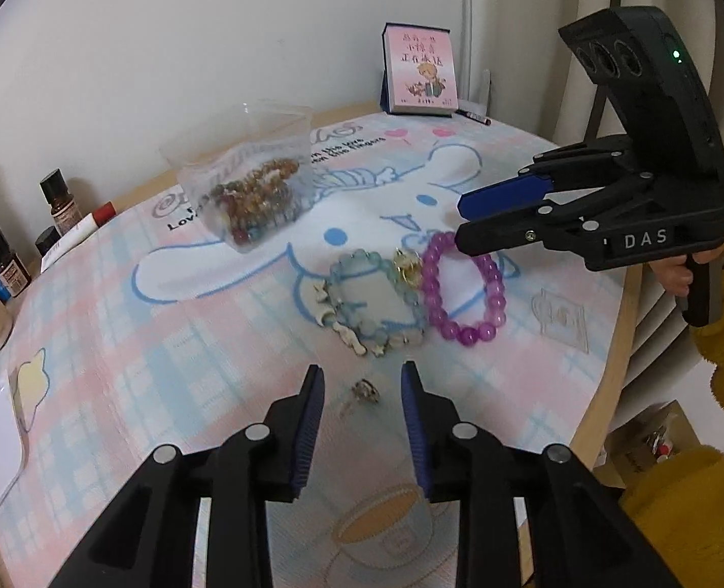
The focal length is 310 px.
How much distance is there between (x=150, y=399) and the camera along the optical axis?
0.409 feet

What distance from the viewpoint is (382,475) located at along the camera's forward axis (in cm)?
10.8

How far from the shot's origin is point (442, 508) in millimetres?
98

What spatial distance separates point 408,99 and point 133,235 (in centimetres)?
39.6

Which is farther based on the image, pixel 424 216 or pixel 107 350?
pixel 424 216

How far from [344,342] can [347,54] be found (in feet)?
1.677

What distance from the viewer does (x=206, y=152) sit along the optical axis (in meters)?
0.211

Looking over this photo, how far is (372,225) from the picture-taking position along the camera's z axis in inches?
8.51

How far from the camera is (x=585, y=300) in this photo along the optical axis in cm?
17.1

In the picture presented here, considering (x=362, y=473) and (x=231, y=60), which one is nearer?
(x=362, y=473)

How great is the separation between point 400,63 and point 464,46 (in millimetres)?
382

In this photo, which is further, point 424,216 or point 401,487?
point 424,216

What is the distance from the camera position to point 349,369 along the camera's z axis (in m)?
0.142

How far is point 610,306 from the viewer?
0.167 metres

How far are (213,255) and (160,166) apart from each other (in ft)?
0.832

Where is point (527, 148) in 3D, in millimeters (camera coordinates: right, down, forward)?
(231, -205, 359)

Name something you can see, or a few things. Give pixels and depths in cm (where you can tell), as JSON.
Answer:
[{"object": "small ring", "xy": [365, 390]}, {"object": "yellow sleeve", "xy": [714, 492]}, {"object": "printed cloth", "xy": [167, 344], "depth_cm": 14.8}, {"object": "small pink book", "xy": [420, 75], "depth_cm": 37.8}, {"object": "clear plastic container", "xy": [247, 177]}, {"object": "pale blue bead bracelet", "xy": [372, 307]}]

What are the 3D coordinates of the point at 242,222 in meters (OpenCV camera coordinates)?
(-0.078, -0.047, 0.190)
